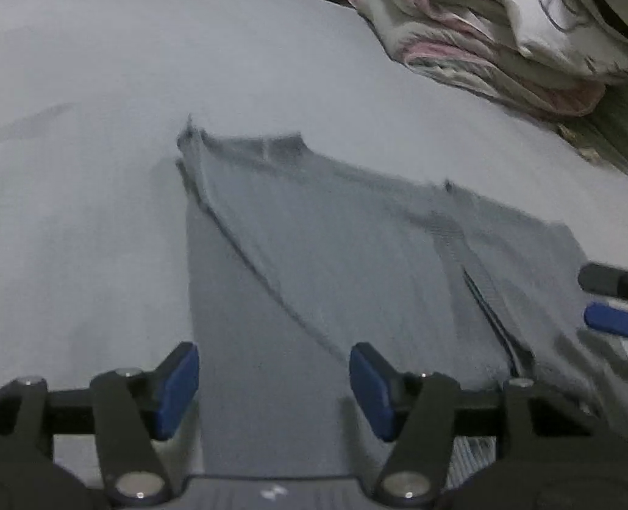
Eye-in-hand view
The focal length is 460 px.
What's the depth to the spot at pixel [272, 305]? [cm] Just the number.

22

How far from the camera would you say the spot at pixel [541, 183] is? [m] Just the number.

0.50

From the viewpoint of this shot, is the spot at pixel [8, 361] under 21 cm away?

Yes.

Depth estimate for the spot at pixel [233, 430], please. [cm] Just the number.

16

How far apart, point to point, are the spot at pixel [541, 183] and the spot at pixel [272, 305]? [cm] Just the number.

43

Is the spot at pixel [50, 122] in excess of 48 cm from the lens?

No.

